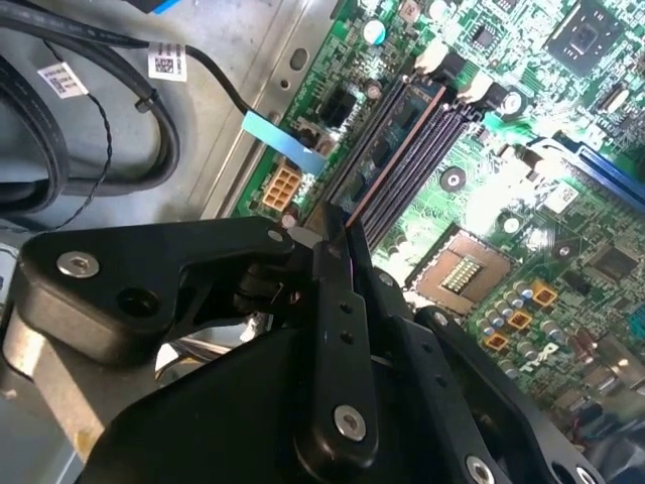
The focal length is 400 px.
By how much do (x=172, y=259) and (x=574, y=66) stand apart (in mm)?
172

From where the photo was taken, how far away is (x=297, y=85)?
168mm

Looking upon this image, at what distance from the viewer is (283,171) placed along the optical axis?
169mm

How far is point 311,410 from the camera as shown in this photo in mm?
62

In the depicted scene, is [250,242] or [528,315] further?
[528,315]

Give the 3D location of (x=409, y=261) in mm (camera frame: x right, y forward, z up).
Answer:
(45, 203, -10)

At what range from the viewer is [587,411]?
238 millimetres

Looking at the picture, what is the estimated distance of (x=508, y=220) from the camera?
19.1cm

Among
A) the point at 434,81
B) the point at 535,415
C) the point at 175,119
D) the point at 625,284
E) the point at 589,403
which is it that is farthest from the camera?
the point at 589,403

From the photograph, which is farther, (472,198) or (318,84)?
(472,198)

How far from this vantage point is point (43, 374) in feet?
0.217

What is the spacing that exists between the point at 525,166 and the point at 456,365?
11.8cm

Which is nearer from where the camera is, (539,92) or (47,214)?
(539,92)

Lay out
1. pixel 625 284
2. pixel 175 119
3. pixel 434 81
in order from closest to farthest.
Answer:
pixel 434 81, pixel 175 119, pixel 625 284

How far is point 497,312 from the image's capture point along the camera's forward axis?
219mm

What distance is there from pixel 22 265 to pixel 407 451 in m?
0.072

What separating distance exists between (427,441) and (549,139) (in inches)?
5.67

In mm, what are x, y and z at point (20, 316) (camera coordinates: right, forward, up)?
(-50, 66, -12)

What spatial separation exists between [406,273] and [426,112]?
0.083 m

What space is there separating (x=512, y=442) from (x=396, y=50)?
5.41 inches

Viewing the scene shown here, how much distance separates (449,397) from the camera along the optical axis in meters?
0.077

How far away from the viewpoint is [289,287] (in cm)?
11.7

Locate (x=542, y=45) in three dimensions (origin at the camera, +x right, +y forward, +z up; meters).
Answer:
(0.088, 0.156, 0.077)
